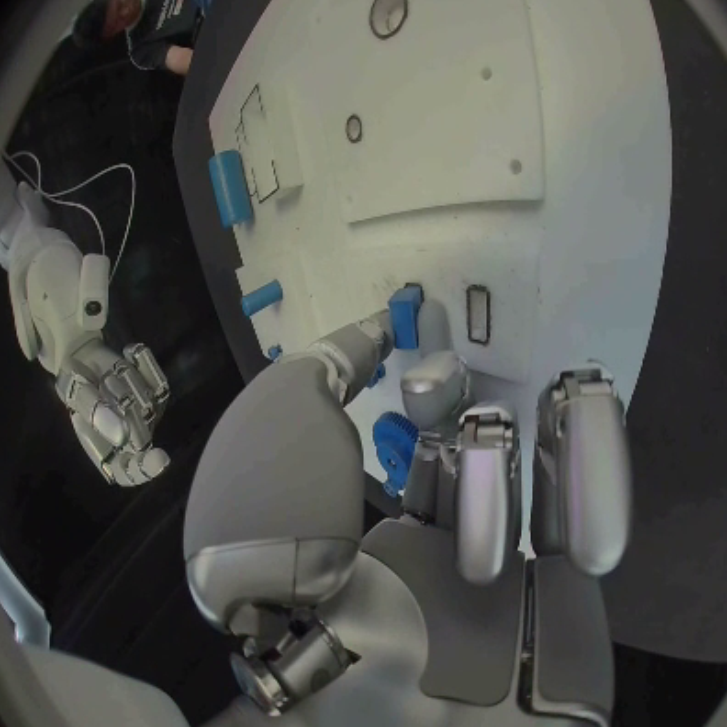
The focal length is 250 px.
**So which is further, point [184, 465] or point [206, 259]? Tell me briefly.**
Point [184, 465] is more distant.

**What's the distance to point [311, 201] from the camera position? Tell me briefly.**
0.166 m or so.

**what depth is point [581, 219] at
Tell me briefly.**
Close to 0.064 m.

**Can you tell me which is farther away, point [474, 342] or point [180, 402]? Tell me briefly.**
Point [180, 402], by depth.

**Need depth of point [369, 268] from the camera. Tell me briefly.**
0.146 m, roughly.

**How far from point [184, 465] is point [474, 342]? Tell me briefly.**
Roughly 1.051 m in a straight line.

